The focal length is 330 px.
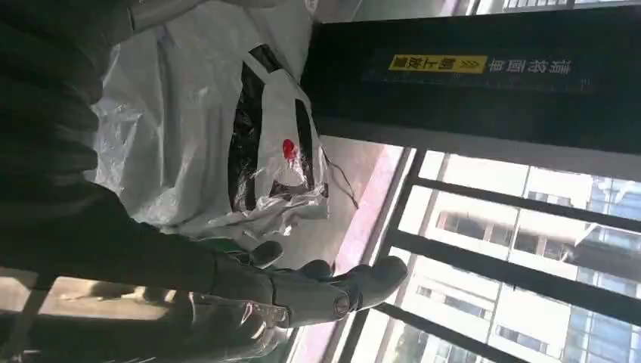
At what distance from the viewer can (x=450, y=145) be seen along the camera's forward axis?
294 mm

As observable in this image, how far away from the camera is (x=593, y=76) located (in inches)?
9.89

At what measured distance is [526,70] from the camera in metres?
0.277

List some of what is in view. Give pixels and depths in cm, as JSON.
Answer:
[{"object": "black post", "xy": [469, 84], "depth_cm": 29.5}]

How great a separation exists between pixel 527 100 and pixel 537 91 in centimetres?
1.0

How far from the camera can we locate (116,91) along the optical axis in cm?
23.1

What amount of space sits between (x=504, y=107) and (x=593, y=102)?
0.193 feet

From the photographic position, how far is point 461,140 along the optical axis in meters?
0.282

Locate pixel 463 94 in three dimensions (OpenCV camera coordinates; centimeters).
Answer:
(12.8, -8.1, 29.2)

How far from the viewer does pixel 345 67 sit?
37.3 centimetres

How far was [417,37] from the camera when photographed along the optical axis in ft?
1.138

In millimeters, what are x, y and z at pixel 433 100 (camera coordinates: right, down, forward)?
(104, -78, 303)

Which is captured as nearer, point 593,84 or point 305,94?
point 593,84

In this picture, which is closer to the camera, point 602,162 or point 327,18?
point 602,162

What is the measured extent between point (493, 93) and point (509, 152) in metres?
0.054

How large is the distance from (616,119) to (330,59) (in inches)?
10.83

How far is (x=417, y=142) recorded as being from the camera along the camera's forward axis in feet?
1.022
